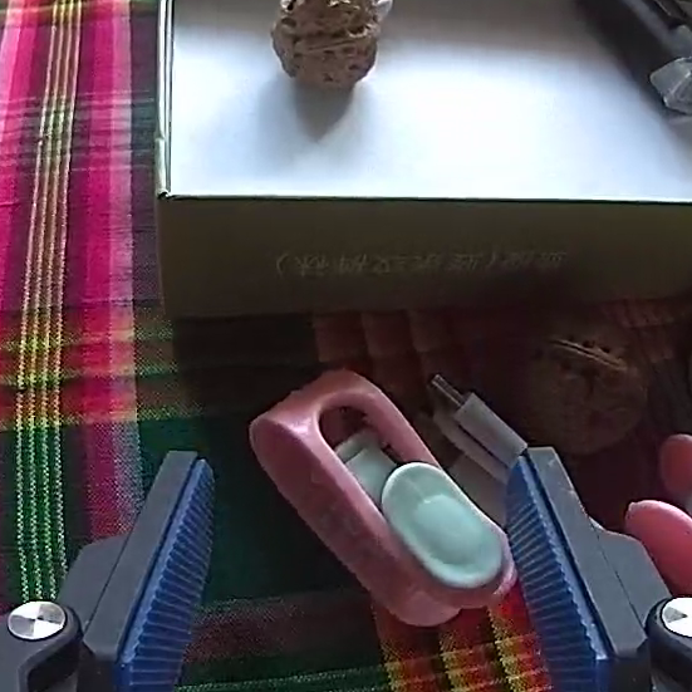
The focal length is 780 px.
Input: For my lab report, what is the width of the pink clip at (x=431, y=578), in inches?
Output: 0.9 inches
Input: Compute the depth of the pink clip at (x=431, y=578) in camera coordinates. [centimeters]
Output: 11.0 centimeters
